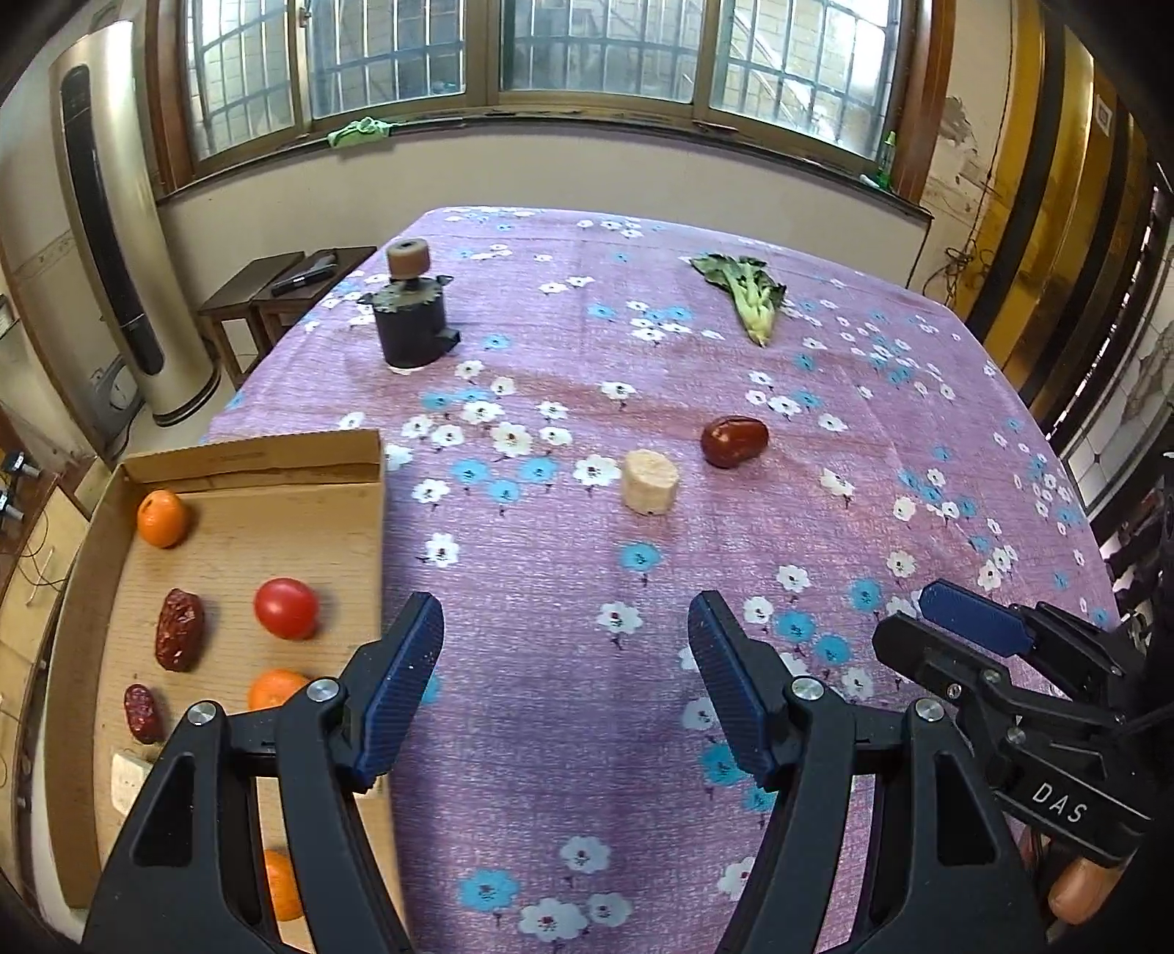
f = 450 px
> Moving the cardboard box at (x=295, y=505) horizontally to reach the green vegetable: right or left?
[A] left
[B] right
[B] right
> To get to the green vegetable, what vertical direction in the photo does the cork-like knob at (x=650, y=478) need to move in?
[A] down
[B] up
[B] up
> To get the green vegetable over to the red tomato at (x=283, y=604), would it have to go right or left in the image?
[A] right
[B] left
[B] left
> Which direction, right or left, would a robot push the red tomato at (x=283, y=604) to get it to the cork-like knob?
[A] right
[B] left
[A] right
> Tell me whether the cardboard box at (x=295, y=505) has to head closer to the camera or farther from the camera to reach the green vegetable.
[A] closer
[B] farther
[B] farther
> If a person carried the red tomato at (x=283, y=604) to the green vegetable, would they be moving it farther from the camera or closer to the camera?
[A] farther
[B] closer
[A] farther
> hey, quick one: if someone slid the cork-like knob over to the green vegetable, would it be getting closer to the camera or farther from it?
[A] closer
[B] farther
[B] farther
